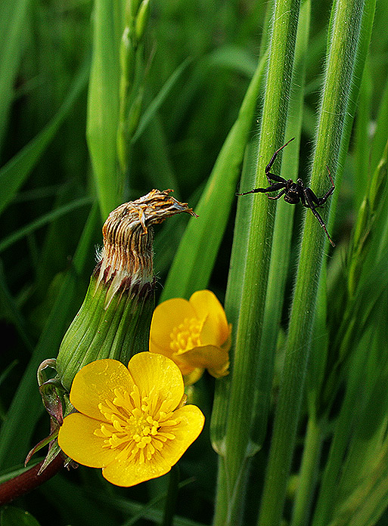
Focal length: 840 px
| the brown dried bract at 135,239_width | 0.8 cm |
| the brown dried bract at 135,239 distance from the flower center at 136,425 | 2.7 cm |
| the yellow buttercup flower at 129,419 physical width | 2.0 cm |
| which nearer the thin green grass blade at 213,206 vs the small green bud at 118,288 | the small green bud |
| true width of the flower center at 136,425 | 1.1 cm |
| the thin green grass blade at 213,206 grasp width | 0.6 cm |
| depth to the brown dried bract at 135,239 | 11.8 cm |
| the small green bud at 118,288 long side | 3.1 cm |
